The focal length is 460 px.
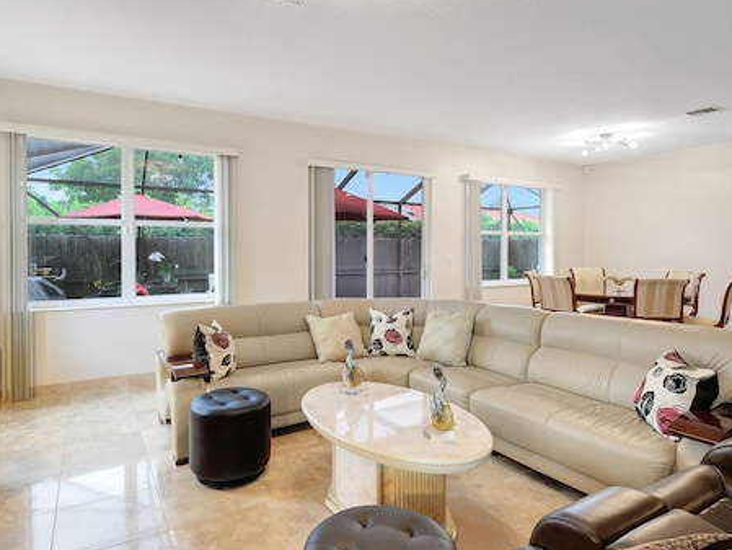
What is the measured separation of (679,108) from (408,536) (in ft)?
16.8

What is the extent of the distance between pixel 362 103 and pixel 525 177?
3.90 meters

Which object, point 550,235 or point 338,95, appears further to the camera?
point 550,235

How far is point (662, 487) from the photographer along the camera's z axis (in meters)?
1.61

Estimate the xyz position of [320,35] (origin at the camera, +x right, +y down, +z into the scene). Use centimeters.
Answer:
(-32, -167, 308)

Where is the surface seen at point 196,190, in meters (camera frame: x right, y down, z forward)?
(-1.85, -0.93, 4.92)

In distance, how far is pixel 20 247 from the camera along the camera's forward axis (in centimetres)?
395

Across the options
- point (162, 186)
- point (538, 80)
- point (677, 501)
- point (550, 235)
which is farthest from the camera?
point (550, 235)

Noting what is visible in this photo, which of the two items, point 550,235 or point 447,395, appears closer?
point 447,395

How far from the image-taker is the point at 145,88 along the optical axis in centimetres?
415

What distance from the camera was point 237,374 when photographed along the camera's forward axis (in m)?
3.35

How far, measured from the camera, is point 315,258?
5.53 metres

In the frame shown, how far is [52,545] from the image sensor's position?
7.01ft

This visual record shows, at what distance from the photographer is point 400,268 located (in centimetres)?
657

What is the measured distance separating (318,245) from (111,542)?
3793 millimetres

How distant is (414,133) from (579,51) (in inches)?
108

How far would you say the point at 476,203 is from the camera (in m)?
6.78

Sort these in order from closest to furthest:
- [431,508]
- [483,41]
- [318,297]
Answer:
[431,508] → [483,41] → [318,297]

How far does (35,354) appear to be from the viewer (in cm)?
415

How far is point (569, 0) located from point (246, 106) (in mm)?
3228

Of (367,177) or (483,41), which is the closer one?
(483,41)

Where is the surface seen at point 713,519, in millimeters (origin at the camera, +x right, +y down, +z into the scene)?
(1125, 788, 1544)

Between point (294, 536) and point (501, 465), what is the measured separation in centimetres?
138
